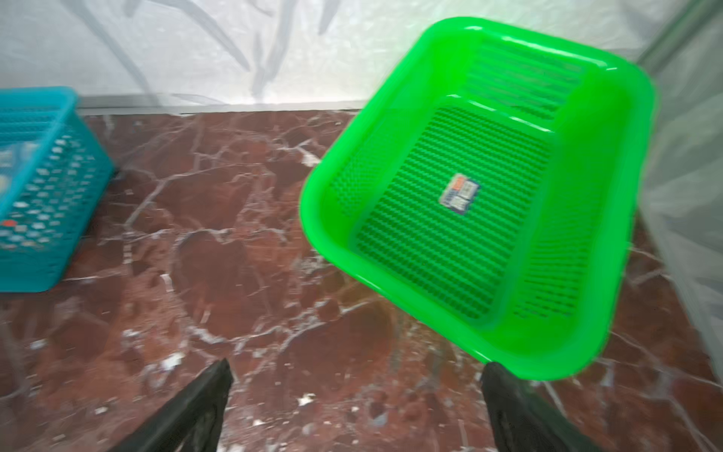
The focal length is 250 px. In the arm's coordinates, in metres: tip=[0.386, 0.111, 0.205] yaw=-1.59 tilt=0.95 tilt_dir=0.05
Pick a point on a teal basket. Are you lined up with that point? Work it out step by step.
Teal basket: at (56, 167)
Where the gripper would land if lowered vertically: (366, 371)
Offset right in the image ≈ -0.370 m
Offset up in the image ≈ 0.209 m
Image right, in the arm's axes = (cos(yaw), sin(yaw)) = (cos(-1.59), sin(-1.59)) = (-0.019, -1.000)
Image up, in the arm's axes = (-sin(yaw), cos(yaw)) = (1.000, -0.019)
Move = offset right * image right + offset up * image up = -0.370 * (-0.019, -1.000) + 0.209 * (1.000, -0.019) = (0.216, 0.366) m
Target = tip + move = (0.386, 0.111) + (0.216, 0.366) = (0.602, 0.477) m
Length of the move = sqrt(0.216^2 + 0.366^2) = 0.425 m
Lined up (within 0.02 m)? 0.425 >= 0.02, so no
